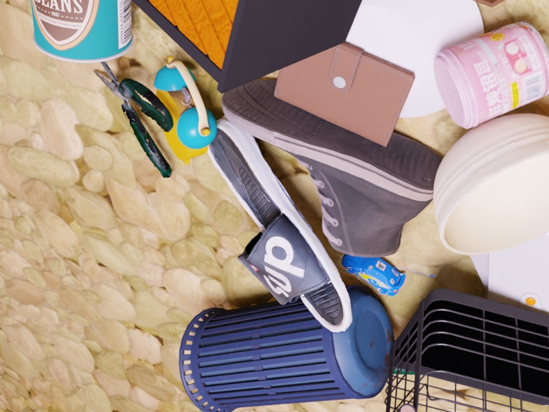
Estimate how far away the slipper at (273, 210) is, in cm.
67.5
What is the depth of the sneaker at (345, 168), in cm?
64.4
